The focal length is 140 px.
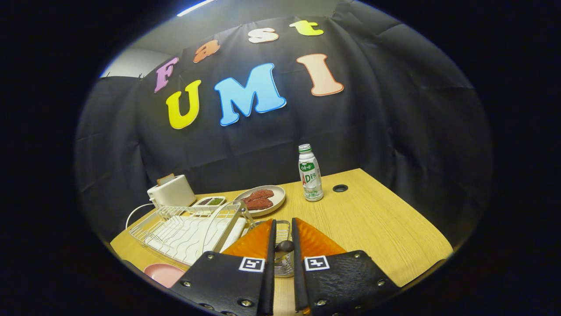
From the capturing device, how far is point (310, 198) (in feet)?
1.397

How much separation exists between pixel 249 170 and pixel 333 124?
0.460 m

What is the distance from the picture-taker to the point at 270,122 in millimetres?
611

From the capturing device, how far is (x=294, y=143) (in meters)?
0.622

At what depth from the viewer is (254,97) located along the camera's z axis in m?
0.589

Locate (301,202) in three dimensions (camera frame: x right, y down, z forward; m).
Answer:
(0.053, 0.143, 0.444)

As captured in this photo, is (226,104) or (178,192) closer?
(178,192)

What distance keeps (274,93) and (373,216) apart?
647mm

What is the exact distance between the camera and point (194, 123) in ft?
2.093

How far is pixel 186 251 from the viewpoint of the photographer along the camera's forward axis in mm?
231

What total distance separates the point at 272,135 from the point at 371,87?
0.571 m

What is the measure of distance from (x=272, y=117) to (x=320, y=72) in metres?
0.349

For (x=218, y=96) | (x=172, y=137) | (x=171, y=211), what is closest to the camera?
(x=171, y=211)

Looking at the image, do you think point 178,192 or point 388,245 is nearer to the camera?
point 388,245

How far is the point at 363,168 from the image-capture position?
2.054ft

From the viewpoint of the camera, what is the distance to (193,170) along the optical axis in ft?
2.280

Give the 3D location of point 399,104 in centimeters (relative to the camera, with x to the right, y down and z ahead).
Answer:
(52.4, -31.0, 44.1)

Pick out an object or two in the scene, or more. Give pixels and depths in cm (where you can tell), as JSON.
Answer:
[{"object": "spoon", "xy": [284, 246]}, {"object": "pink plate", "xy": [163, 273]}, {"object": "white dish rack", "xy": [188, 230], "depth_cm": 33.6}, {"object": "wire basket", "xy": [285, 267]}, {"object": "table", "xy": [372, 228], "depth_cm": 23.6}]
